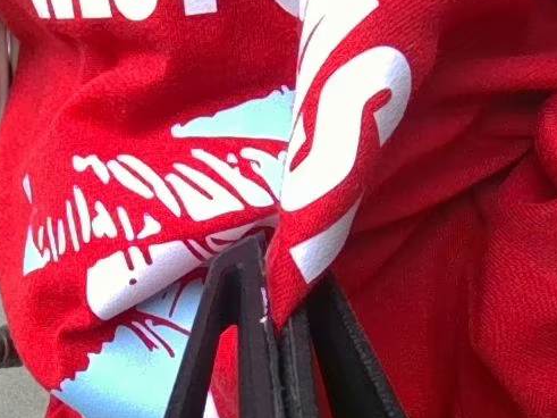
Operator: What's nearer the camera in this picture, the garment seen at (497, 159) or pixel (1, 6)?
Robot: the garment seen at (497, 159)
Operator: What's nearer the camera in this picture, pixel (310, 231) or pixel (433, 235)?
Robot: pixel (310, 231)
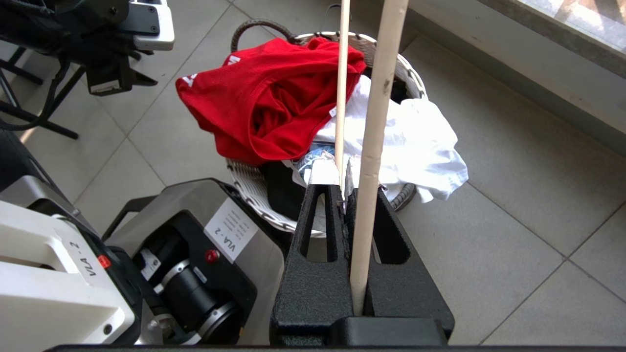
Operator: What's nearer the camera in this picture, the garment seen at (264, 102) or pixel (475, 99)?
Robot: the garment seen at (264, 102)
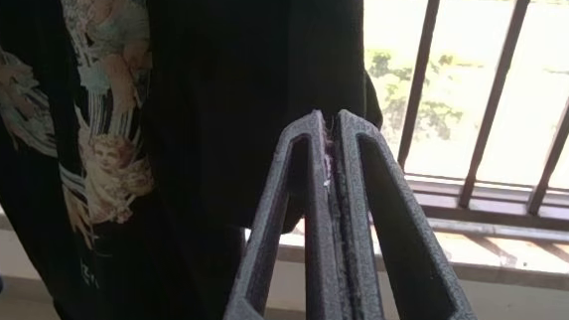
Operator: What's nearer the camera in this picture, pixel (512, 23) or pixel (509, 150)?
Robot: pixel (512, 23)
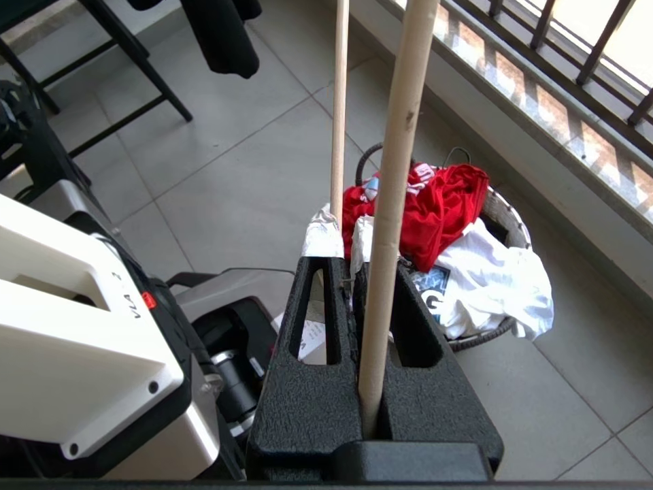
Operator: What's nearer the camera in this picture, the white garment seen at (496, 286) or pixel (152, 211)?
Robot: the white garment seen at (496, 286)
